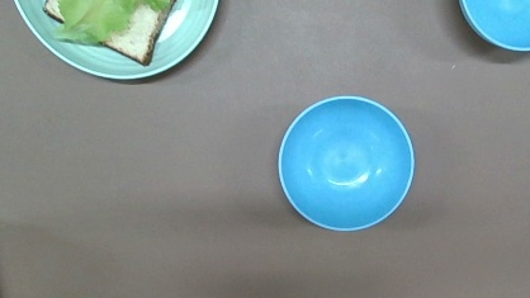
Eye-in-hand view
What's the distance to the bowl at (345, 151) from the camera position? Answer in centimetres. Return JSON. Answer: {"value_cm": 52.4}
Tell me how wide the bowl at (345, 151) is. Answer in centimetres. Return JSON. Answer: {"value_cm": 13.4}
